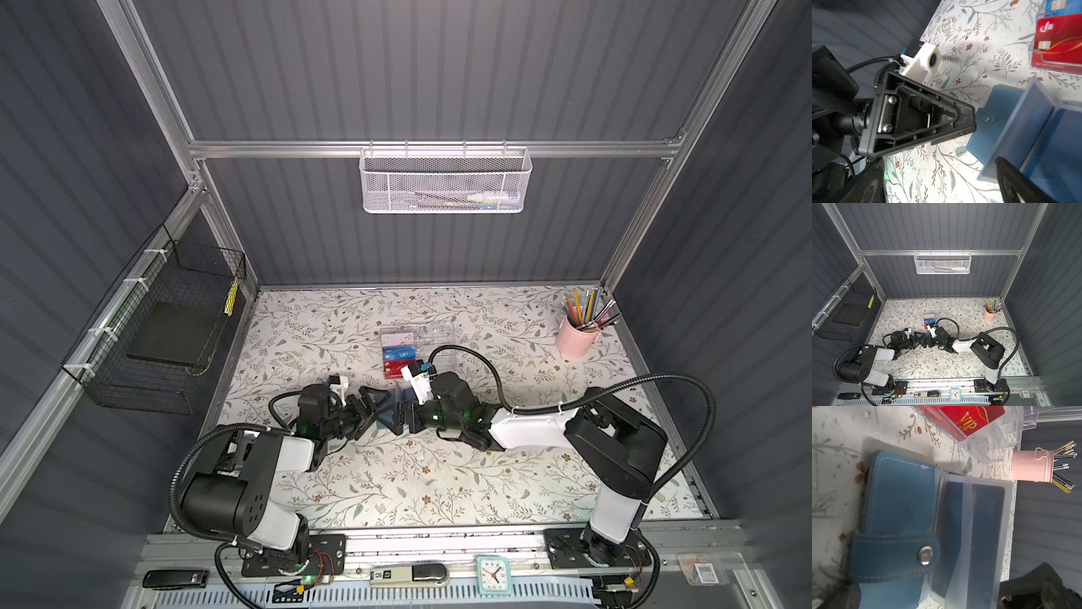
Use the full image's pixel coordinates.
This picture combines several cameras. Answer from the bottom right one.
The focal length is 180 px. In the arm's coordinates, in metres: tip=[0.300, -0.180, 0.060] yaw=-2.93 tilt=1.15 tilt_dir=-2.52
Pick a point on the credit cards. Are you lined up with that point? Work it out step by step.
Credit cards: pixel (985, 534)
Going straight down, the gripper lands at: (918, 579)
Offset right in the image ≈ 0.042 m
Offset up in the image ≈ 0.014 m
Image right, in the arm's axes = (cos(yaw), sin(yaw)) = (cos(-2.93), sin(-2.93)) = (-0.978, -0.210)
Image up, in the arm's axes = (-sin(yaw), cos(yaw)) = (0.210, -0.978)
Move = offset right × image right + offset up × image up = 0.042 × (-0.978, -0.210) + 0.014 × (0.210, -0.978) = (-0.038, -0.023) m
New position = tip + move = (0.300, -0.180) + (-0.038, -0.023) = (0.262, -0.203) m
Distance to move = √((-0.038)² + (-0.023)²) = 0.044 m
Lined up (within 0.02 m)? 0.044 ≥ 0.02, so no
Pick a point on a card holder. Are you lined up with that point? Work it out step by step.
Card holder: pixel (899, 517)
Going straight down, the gripper lands at: (918, 579)
Offset right in the image ≈ 0.003 m
Offset up in the image ≈ 0.030 m
Image right, in the arm's axes = (cos(yaw), sin(yaw)) = (cos(-2.93), sin(-2.93)) = (-0.978, -0.210)
Image up, in the arm's axes = (-sin(yaw), cos(yaw)) = (0.210, -0.978)
Move = offset right × image right + offset up × image up = 0.003 × (-0.978, -0.210) + 0.030 × (0.210, -0.978) = (0.003, -0.030) m
New position = tip + move = (0.300, -0.180) + (0.003, -0.030) = (0.303, -0.210) m
Distance to move = √(0.003² + (-0.030)²) = 0.030 m
Lined up (within 0.02 m)? 0.030 ≥ 0.02, so no
